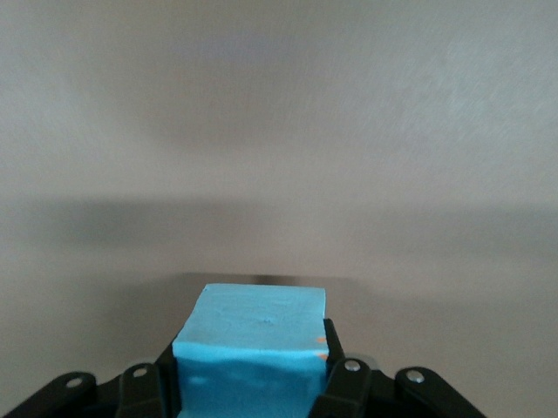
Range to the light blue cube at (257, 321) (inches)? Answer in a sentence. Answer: In this image, the depth of the light blue cube at (257, 321) is roughly 5.5 in.
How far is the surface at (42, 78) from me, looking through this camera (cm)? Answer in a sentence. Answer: In camera coordinates, the surface at (42, 78) has a depth of 20.0 cm.
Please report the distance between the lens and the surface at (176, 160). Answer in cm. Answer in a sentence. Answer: The z-distance from the camera to the surface at (176, 160) is 20.4 cm.
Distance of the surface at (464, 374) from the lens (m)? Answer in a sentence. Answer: The surface at (464, 374) sits 0.219 m from the camera.
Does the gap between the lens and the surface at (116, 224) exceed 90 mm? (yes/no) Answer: Yes
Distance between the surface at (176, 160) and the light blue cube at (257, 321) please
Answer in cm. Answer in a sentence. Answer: The vector from the surface at (176, 160) to the light blue cube at (257, 321) has a length of 11.3 cm.
